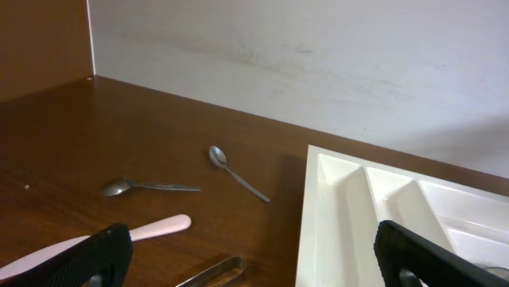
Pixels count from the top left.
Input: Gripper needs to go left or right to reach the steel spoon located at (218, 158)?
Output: left
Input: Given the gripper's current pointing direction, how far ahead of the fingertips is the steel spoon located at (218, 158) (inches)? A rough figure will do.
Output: 12
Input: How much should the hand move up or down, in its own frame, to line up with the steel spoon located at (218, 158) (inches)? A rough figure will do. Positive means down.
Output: 6
